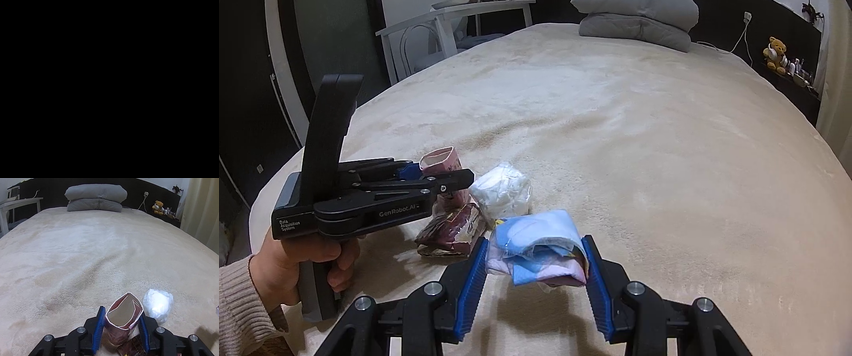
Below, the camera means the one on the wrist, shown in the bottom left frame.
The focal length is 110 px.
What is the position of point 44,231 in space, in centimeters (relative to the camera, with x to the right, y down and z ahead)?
(-30.5, -17.2, 44.3)

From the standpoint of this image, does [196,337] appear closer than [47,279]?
Yes

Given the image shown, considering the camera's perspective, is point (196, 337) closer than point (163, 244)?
Yes

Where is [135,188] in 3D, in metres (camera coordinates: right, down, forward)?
(0.375, -1.291, 1.464)

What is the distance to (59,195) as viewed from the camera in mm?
1286

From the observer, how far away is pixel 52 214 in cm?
87.5

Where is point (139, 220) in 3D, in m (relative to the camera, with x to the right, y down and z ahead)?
(0.226, -0.370, 0.805)

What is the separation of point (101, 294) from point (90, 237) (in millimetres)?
251

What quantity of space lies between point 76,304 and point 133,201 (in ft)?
6.136

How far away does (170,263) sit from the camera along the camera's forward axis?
27.8 cm

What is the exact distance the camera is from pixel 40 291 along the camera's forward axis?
0.506 ft

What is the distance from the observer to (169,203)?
1.690m

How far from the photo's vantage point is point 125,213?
42.21 inches

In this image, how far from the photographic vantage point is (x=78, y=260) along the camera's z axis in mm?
231

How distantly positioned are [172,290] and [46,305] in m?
0.222

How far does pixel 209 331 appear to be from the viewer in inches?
4.35

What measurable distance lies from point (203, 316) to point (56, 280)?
0.276 metres

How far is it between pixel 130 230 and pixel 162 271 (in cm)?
31.2

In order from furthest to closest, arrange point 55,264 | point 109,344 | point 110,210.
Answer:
point 110,210
point 55,264
point 109,344

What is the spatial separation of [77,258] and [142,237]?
11.54 inches

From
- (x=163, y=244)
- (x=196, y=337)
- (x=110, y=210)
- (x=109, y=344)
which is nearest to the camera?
(x=196, y=337)

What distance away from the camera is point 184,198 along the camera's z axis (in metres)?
1.531
